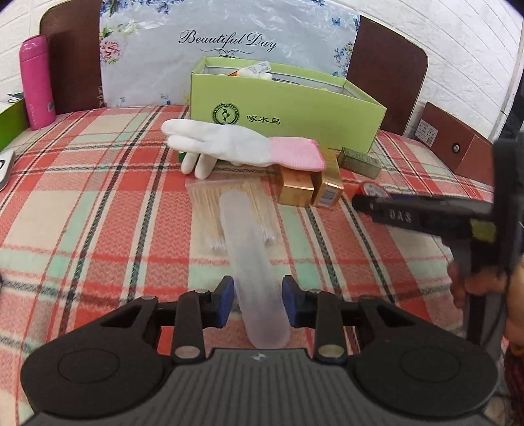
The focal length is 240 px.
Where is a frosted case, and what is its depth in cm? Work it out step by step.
Pixel: (252, 262)
Endpoints: (233, 275), (270, 265)
Size in the image = √((270 − 233)² + (275 − 265)²) = 38 px
Physical size ≈ 2.8 cm
Depth = focal length × physical size ÷ size in the image = 240 × 2.8 ÷ 38 = 17.7 cm
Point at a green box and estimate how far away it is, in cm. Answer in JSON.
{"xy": [285, 111], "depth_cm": 30.0}
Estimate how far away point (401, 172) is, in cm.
35.8
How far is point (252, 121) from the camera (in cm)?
30.7
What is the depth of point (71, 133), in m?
0.287
